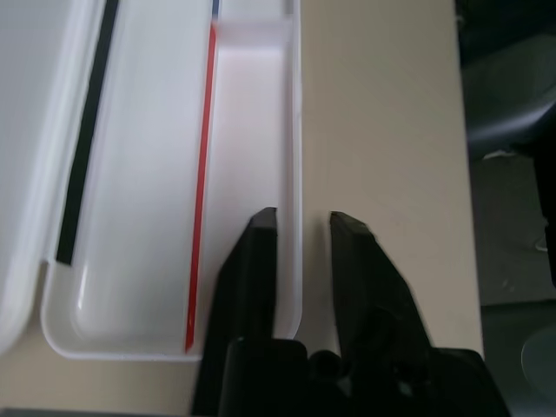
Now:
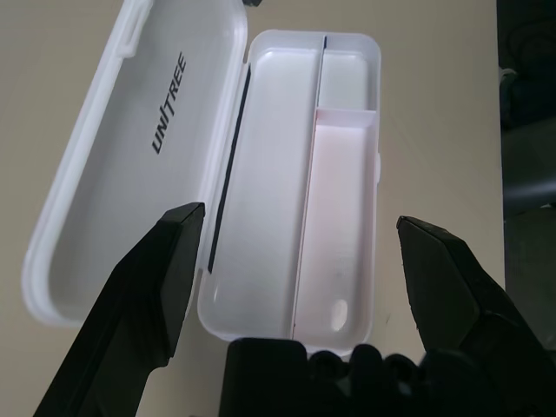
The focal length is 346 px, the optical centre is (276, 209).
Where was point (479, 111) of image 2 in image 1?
[431, 16]
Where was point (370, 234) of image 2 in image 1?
[296, 189]
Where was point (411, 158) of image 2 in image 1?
[346, 83]
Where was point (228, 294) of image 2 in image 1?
[101, 293]
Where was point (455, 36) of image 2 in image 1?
out of view
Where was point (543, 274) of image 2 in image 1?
[499, 220]
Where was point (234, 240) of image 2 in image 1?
[107, 216]
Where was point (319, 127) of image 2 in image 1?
[221, 53]
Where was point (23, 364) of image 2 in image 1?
out of view
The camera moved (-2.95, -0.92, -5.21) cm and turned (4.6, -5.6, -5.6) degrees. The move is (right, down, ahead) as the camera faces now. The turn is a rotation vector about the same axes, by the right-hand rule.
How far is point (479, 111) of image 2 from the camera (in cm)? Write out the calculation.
Match in image 1: (431, 16)
Lens distortion: small
Corrected for the turn = (431, 16) rotated by (-4.6, 5.6, 5.6) degrees = (484, 60)
Disparity in y = 60 - 111 = -51 px
Pixels from centre = 60 - 209 = -149 px
Depth = (focal length * move down - pixels from centre * move ahead) / disparity = (346 * (-0.92) - (-149) * (-5.21)) / (-51) = (-318.32 - 776.29) / (-51) = -1094.61 / (-51) = 21.5 cm
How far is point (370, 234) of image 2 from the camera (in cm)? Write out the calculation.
Match in image 1: (296, 189)
Lens distortion: small
Corrected for the turn = (296, 189) rotated by (-4.6, 5.6, 5.6) degrees = (331, 220)
Disparity in x = 331 - 370 = -39 px
Pixels from centre = 331 - 276 = 55 px
Depth = (focal length * move right - pixels from centre * move ahead) / disparity = (346 * (-2.95) - 55 * (-5.21)) / (-39) = (-1020.7 - (-286.55)) / (-39) = -734.15 / (-39) = 18.8 cm
